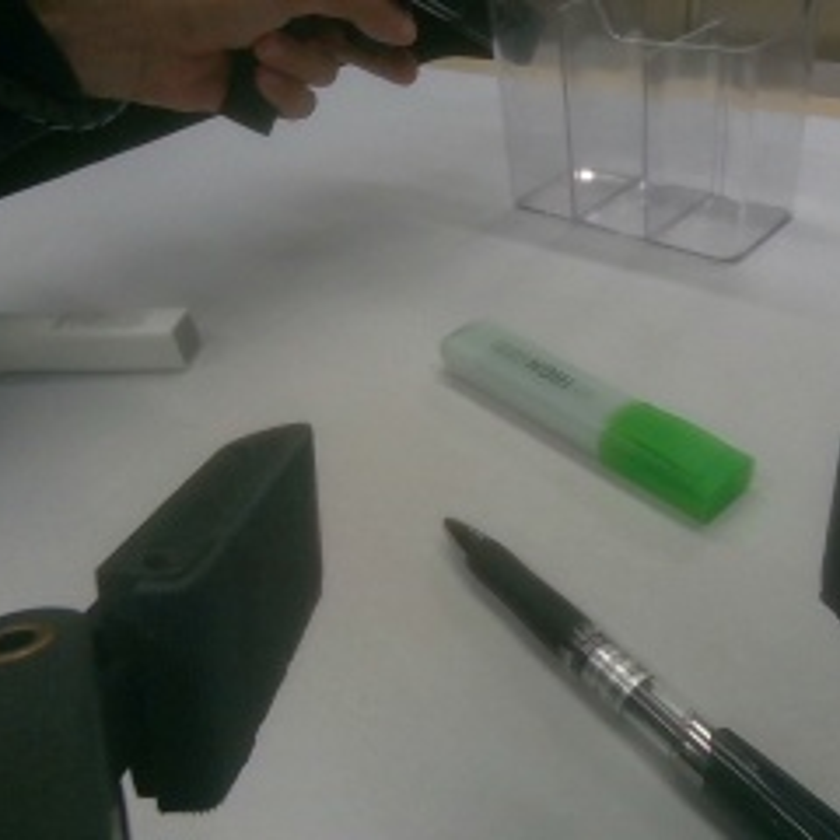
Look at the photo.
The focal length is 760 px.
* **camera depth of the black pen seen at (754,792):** 14.8 cm
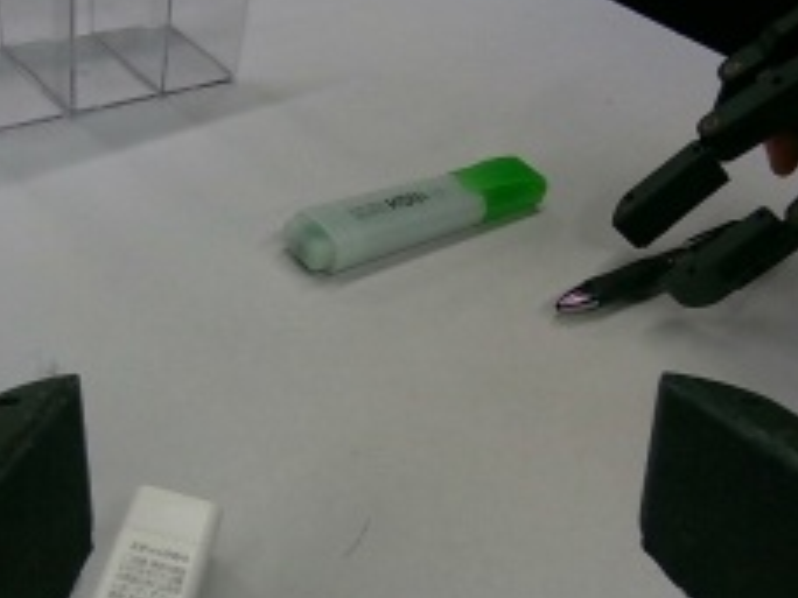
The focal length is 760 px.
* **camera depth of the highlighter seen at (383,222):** 26.4 cm
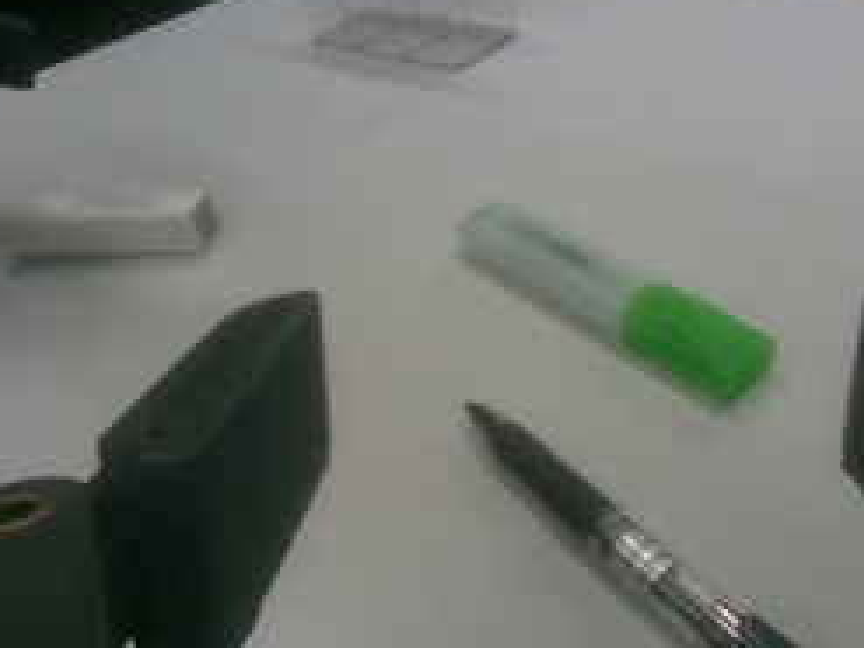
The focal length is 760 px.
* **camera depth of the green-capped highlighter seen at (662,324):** 22.4 cm
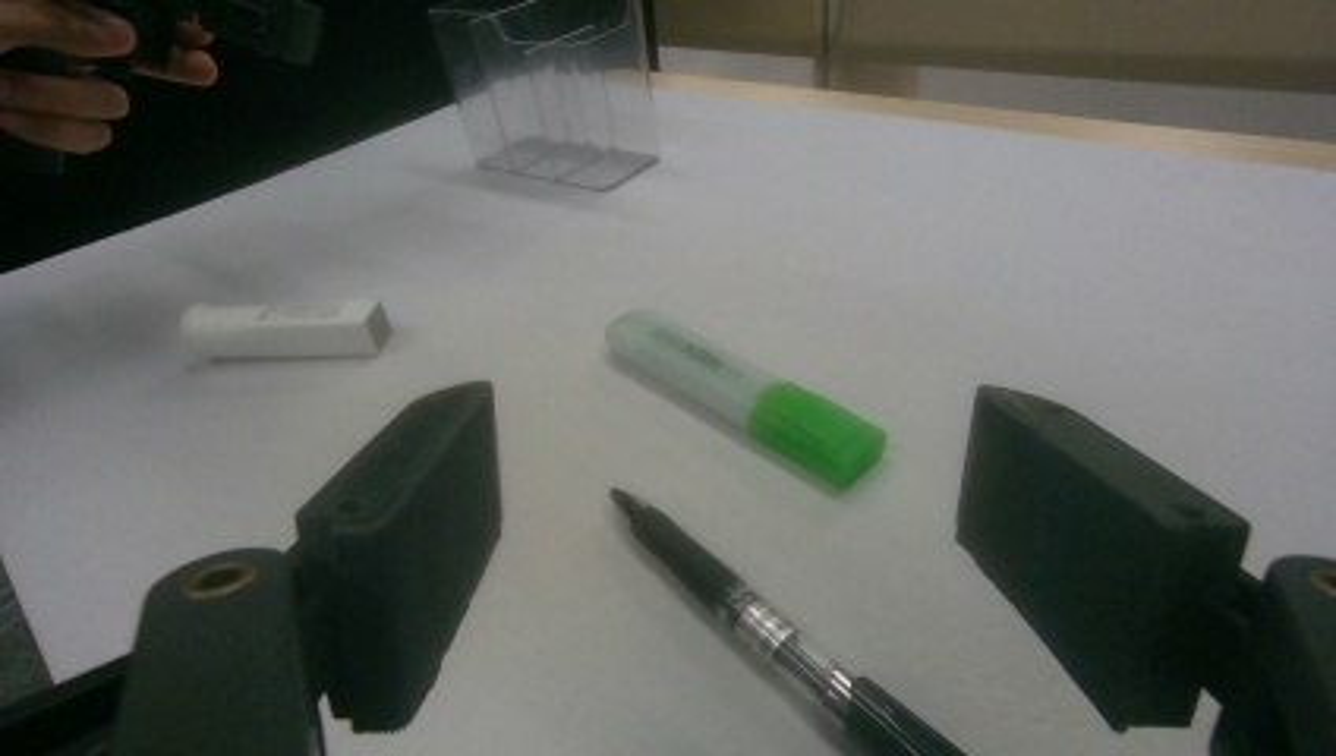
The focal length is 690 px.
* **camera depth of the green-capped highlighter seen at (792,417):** 22.5 cm
